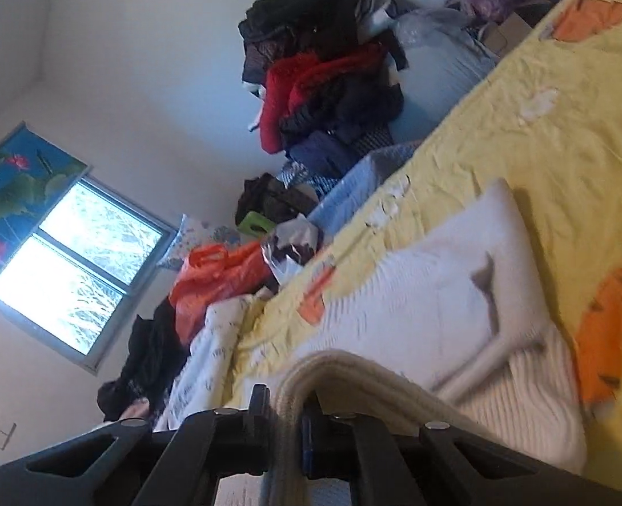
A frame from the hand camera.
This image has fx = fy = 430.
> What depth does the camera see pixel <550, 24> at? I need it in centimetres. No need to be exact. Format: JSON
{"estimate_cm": 46}
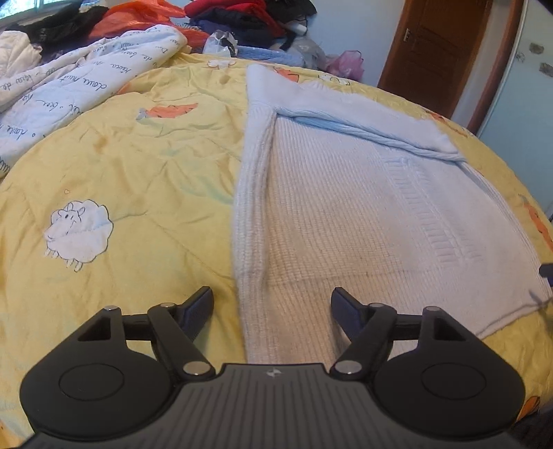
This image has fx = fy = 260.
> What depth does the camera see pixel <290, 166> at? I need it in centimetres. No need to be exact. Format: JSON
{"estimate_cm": 26}
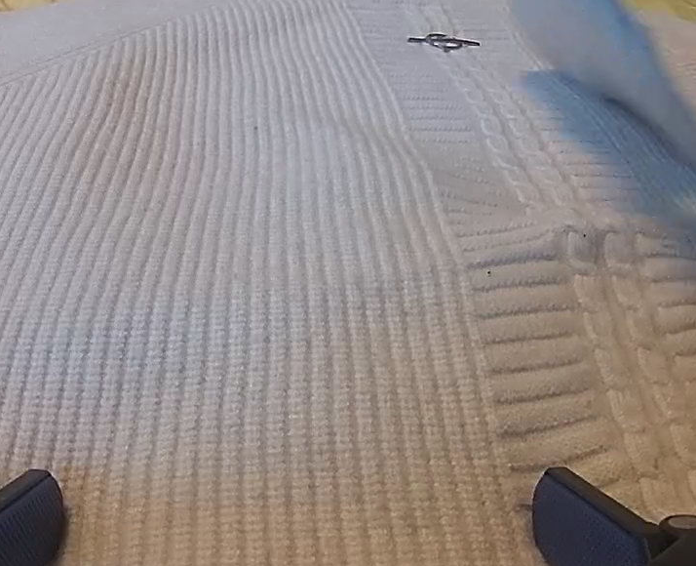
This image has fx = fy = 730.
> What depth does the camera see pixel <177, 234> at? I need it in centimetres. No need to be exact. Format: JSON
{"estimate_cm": 21}
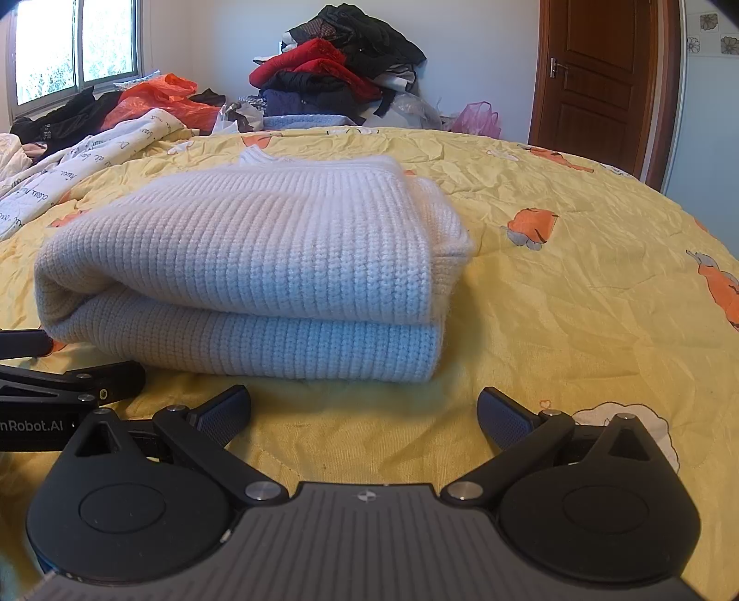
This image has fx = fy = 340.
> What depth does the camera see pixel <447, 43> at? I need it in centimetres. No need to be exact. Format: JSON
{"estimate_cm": 171}
